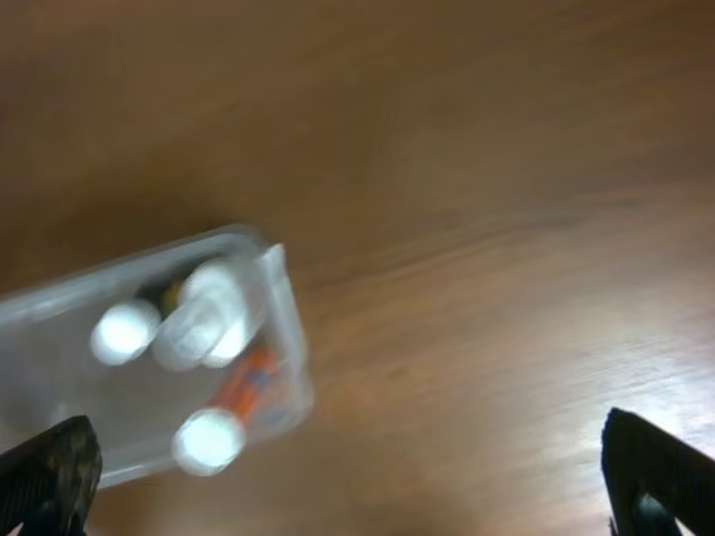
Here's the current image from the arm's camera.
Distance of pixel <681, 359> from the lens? ~15.7 in.
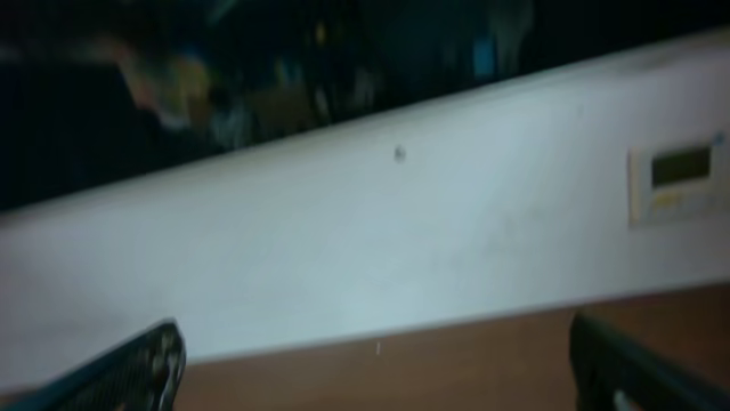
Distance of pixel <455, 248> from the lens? ~26.0 in.
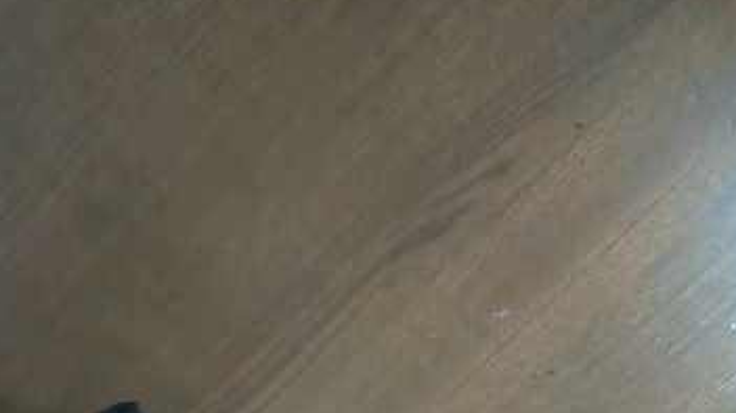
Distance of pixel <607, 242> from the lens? ~15.0 in.
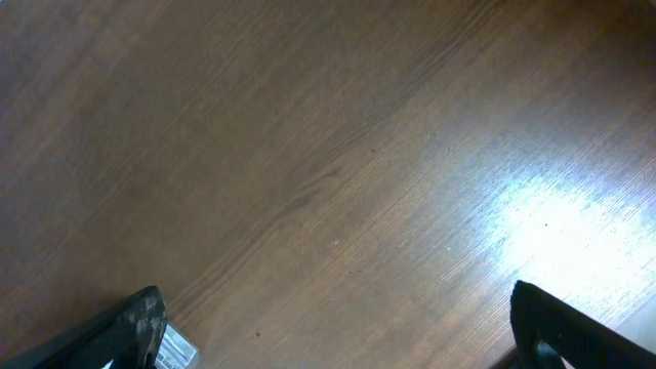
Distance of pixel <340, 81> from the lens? ~15.2 in.
